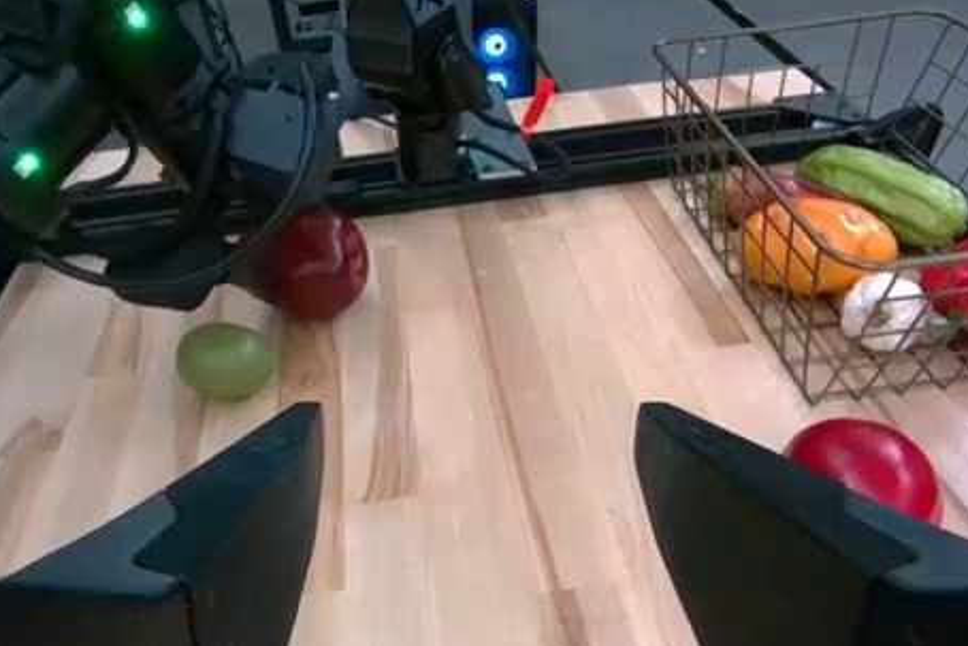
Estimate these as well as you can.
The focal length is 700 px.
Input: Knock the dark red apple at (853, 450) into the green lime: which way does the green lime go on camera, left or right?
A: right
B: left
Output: B
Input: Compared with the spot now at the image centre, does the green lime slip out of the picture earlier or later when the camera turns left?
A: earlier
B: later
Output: B
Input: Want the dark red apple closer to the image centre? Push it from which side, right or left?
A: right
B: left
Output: A
